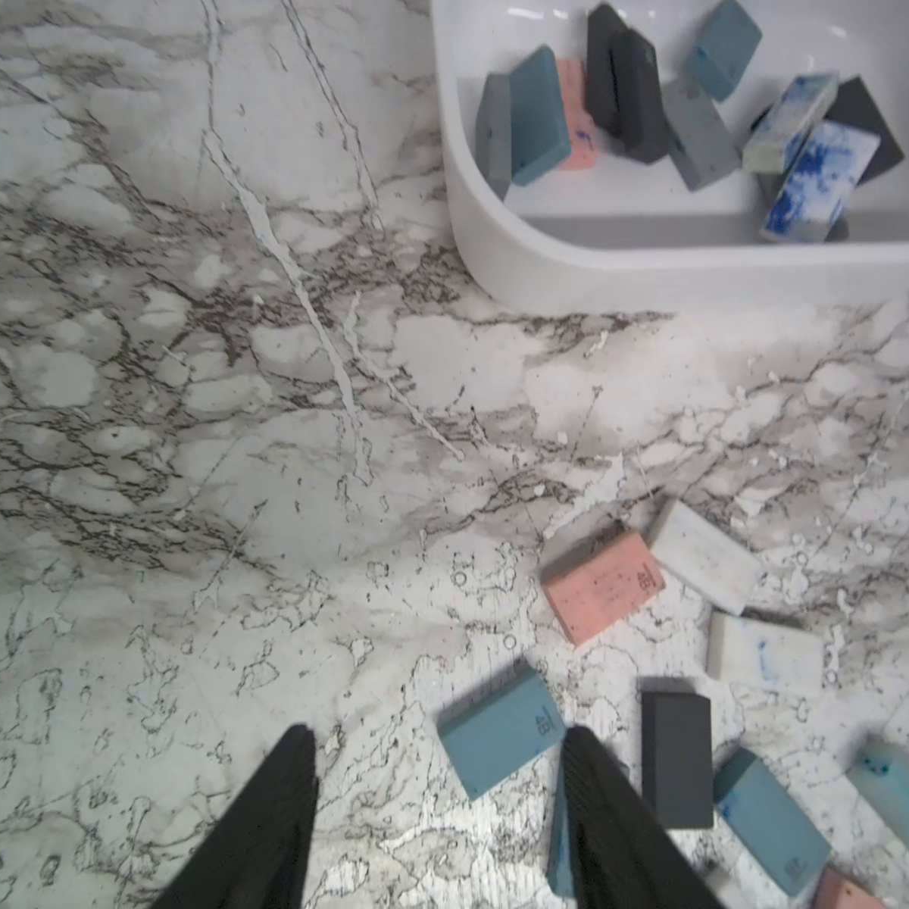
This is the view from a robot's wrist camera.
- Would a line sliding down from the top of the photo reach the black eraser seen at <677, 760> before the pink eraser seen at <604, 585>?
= no
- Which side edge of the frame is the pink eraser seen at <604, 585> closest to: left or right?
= right
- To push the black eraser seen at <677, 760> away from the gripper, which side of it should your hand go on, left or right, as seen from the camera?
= left
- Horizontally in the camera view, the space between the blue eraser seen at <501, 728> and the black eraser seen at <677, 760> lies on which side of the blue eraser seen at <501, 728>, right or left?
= right
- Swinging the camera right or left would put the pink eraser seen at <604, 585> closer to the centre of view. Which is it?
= right
